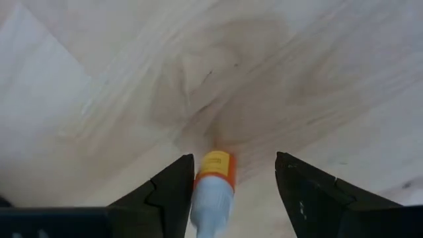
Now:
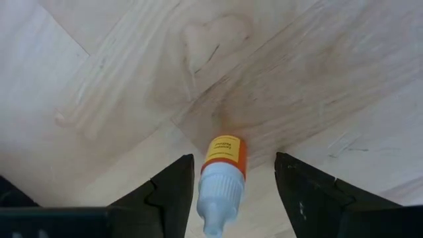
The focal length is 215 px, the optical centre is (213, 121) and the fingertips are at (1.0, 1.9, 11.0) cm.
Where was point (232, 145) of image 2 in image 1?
[222, 160]
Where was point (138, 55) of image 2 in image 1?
[139, 78]
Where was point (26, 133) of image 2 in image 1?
[27, 148]
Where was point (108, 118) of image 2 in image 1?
[110, 133]
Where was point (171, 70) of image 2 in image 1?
[169, 92]
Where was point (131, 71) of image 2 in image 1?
[132, 92]
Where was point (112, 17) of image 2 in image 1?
[116, 45]
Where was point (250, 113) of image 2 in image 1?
[239, 131]
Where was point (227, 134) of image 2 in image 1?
[218, 150]
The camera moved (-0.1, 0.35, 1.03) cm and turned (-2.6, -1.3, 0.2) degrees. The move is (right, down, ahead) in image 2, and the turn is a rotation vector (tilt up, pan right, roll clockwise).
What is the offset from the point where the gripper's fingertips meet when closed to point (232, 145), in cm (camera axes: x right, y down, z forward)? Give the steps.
Match in image 1: (222, 160)
Lens distortion: small
Corrected for the turn = (222, 160) rotated by (2.6, 1.3, -0.2) degrees = (227, 150)
Disparity in x = 227 - 232 = -5 px, too small to triangulate
Estimated depth: about 9.9 cm
Right of the camera = (x - centre x) * depth / focal length = (232 - 213) * 9.9 / 215 = 0.9 cm
Down from the camera = (y - centre y) * depth / focal length = (145 - 121) * 9.9 / 215 = 1.1 cm
From the fingertips = (right, down, depth) - fingertips = (0.9, 1.1, 9.9) - (1.0, 1.9, 11.0) = (-0.1, -0.8, -1.1) cm
Between the fingers? maybe
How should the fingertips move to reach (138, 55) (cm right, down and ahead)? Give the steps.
Match in image 1: (139, 78)
Lens distortion: small
Corrected for the turn = (139, 78) rotated by (2.6, 1.3, -0.2) degrees = (144, 68)
Disparity in y = 68 - 55 = 13 px
Pixels from centre = 68 - 121 = -53 px
Depth = (focal length * move down - pixels from centre * move ahead) / disparity = (215 * 0.35 - (-53) * 1.03) / 13 = (75.25 - (-54.59)) / 13 = 129.84 / 13 = 10.0 cm
Right of the camera = (x - centre x) * depth / focal length = (138 - 213) * 10.0 / 215 = -3.5 cm
Down from the camera = (y - centre y) * depth / focal length = (55 - 121) * 10.0 / 215 = -3.1 cm
From the fingertips = (right, down, depth) - fingertips = (-3.5, -3.1, 10.0) - (1.0, 1.9, 11.0) = (-4.5, -5.0, -1.0) cm
Between the fingers? no
